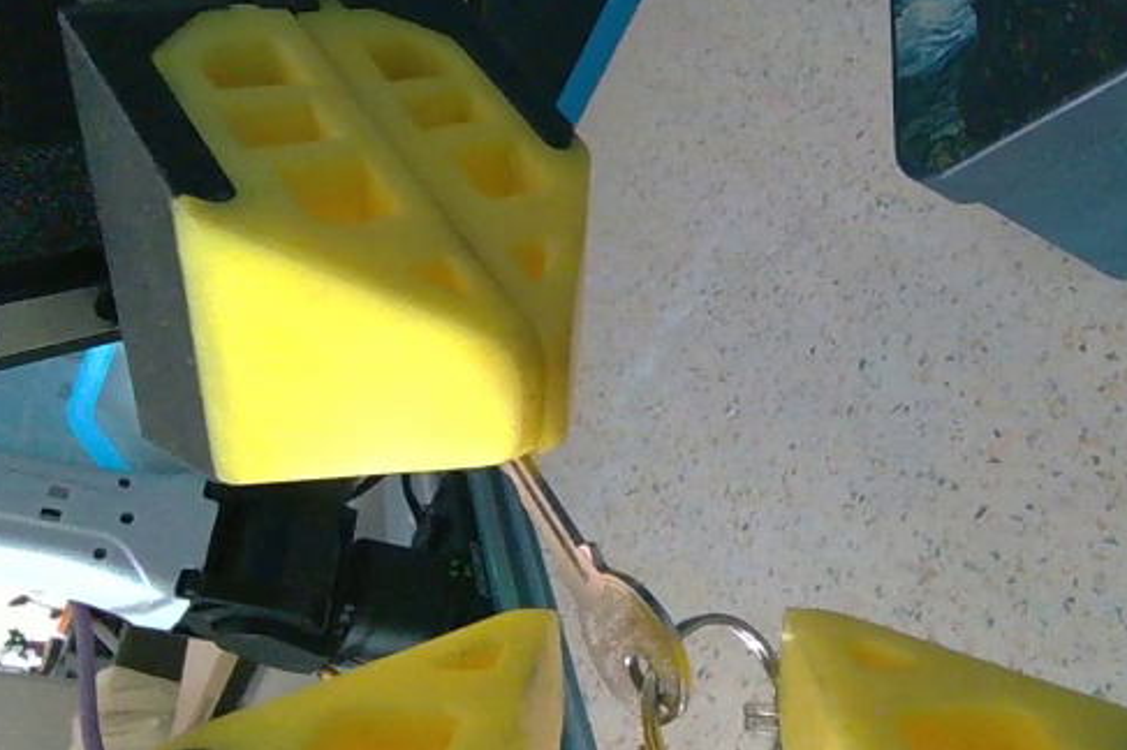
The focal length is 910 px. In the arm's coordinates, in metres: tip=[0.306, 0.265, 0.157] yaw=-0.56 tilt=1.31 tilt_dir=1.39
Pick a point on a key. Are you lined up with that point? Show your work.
Key: at (598, 616)
Going straight down, the gripper lands at: (669, 653)
Offset right in the picture ≈ -0.006 m
Offset up in the picture ≈ 0.004 m
Picture right, in the arm's axes = (cos(yaw), sin(yaw)) = (cos(-0.56), sin(-0.56)) = (0.847, -0.531)
Picture up, in the arm's axes = (-sin(yaw), cos(yaw)) = (0.531, 0.847)
Move = offset right × picture right + offset up × picture up = -0.006 × (0.847, -0.531) + 0.004 × (0.531, 0.847) = (-0.003, 0.007) m
Target = tip + move = (0.306, 0.265) + (-0.003, 0.007) = (0.303, 0.272) m
Distance to move = √((-0.003)² + 0.007²) = 0.008 m
Lined up (within 0.02 m)? 0.008 < 0.02, so yes
